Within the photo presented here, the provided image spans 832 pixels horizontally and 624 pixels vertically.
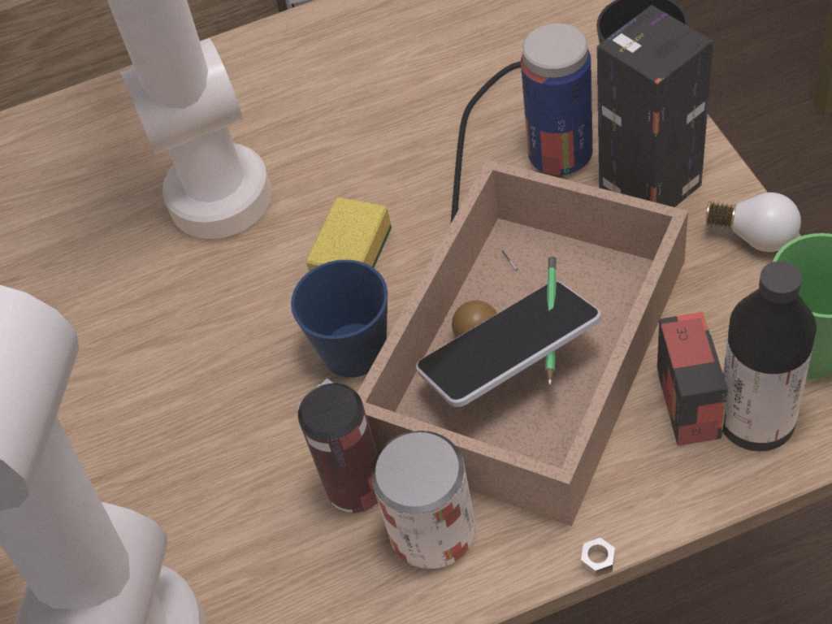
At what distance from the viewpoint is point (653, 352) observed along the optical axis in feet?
3.864

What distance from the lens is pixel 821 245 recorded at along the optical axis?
1.100m

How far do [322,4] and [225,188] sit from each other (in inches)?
13.12

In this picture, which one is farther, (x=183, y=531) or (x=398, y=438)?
(x=183, y=531)

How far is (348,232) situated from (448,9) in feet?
1.203

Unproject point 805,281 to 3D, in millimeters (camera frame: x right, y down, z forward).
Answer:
(343, -27, 1133)

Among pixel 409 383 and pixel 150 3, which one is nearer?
pixel 150 3

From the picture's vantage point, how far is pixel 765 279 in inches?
37.82

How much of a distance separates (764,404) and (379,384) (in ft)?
1.057

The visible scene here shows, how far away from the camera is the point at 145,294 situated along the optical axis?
1.293 meters

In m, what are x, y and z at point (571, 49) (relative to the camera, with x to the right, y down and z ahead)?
(0.145, -0.245, 1.203)

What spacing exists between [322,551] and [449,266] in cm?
28.7

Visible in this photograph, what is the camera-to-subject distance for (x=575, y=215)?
4.043 feet

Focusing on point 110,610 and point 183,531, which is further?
point 183,531

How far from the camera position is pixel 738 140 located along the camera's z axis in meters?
2.359

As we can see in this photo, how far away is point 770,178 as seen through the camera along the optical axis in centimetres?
229.8

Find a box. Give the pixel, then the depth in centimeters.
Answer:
(691,379), 106.1 centimeters

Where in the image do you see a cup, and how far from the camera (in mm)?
(343, 311), 1222 mm

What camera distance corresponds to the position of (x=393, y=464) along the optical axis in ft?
3.336
